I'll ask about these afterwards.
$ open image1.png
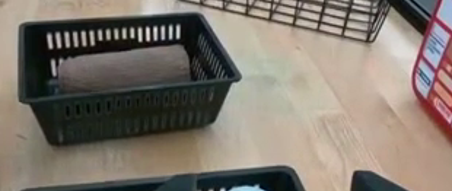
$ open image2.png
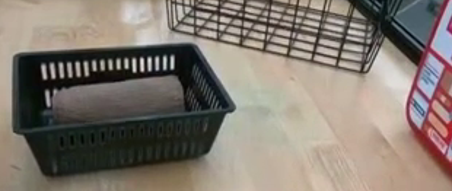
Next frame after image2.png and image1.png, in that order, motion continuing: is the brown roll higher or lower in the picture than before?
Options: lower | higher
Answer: higher
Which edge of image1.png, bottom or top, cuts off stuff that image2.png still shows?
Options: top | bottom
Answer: top
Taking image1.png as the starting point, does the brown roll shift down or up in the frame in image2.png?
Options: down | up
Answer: down
